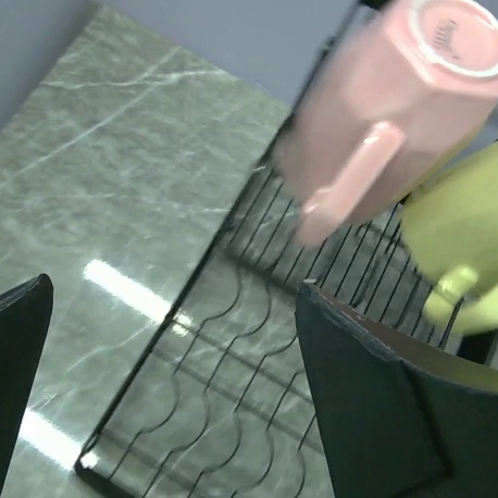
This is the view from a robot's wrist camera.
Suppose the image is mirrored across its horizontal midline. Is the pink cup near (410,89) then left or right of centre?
Right

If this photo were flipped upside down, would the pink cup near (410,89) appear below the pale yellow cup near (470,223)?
Yes

